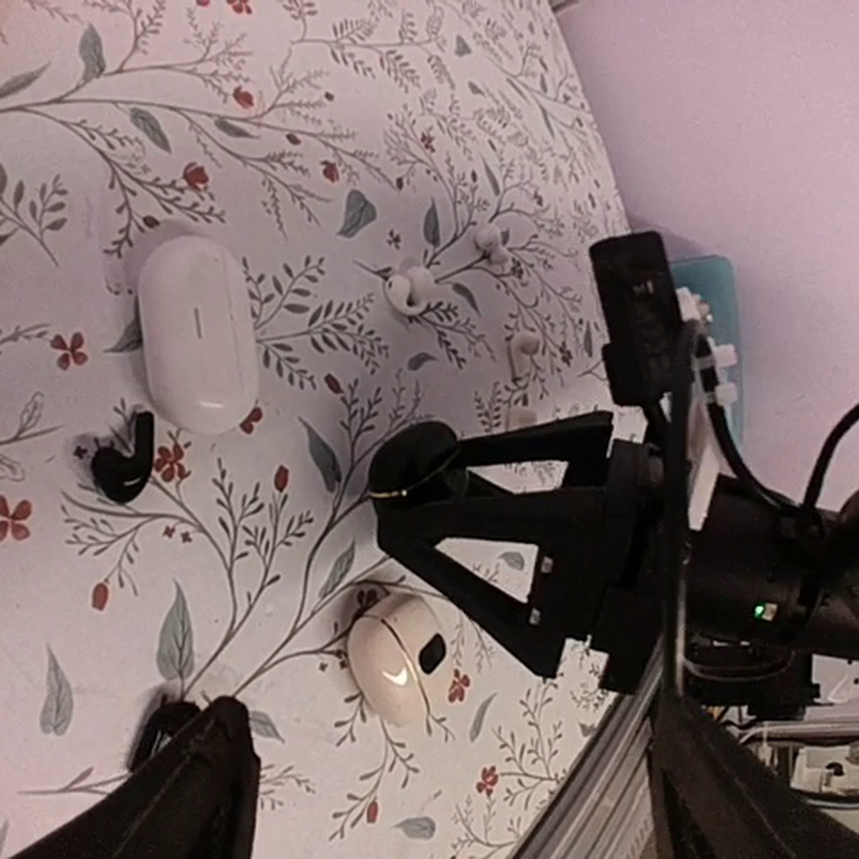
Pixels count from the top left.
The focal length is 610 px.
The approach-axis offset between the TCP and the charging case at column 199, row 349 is 106 mm.
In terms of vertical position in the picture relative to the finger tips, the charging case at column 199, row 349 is further up.
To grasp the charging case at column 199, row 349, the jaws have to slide left.
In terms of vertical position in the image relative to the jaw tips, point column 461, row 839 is further down.
